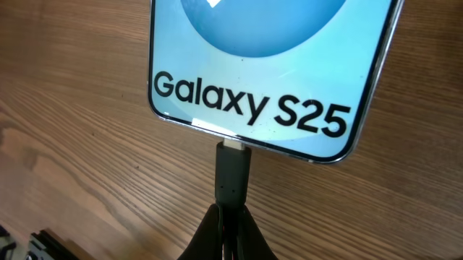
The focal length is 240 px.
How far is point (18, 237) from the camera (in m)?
0.431
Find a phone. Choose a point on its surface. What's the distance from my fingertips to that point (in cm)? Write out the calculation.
Where the fingertips would meet: pixel (228, 215), depth ≈ 9.5 cm
Phone: pixel (265, 65), depth ≈ 6.5 cm
Forward = object depth − fingertip depth = 6.5 − 9.5 = -3.0 cm
Right of the fingertips ≈ 1.0 cm
Down from the fingertips ≈ -5.3 cm
Straight-line distance = √(forward² + right² + down²) = √((-3.0)² + 1.0² + (-5.3)²) = 6.2 cm
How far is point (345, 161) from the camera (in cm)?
22.1
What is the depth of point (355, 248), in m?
0.214
